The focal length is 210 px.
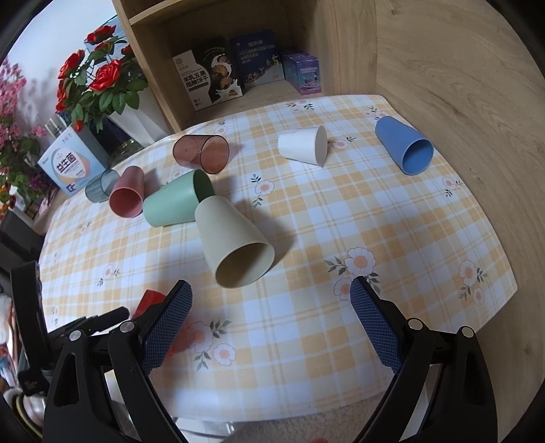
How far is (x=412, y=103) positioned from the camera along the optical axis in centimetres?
32.5

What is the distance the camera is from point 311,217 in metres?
0.278

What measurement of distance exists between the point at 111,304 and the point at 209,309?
19.1 cm

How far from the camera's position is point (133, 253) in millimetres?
306

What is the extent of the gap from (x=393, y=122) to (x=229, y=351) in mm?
418

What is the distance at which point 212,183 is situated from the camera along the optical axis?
353 millimetres

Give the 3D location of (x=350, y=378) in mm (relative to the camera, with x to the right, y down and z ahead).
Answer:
(85, 158, 165)

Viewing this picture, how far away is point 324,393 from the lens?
16.1 centimetres

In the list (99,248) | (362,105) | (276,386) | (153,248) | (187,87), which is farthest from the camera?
(187,87)

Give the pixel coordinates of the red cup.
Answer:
(153, 300)

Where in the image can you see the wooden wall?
(460, 68)

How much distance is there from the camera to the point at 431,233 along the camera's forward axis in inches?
8.98

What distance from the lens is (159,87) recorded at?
35.3cm

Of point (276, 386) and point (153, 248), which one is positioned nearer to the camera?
point (276, 386)

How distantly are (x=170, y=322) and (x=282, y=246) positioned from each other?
19.1cm

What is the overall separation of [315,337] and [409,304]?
0.383 ft

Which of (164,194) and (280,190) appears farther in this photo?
(280,190)

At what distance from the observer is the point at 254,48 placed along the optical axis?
518mm

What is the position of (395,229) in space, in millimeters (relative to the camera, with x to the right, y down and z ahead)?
(169, 4, 244)
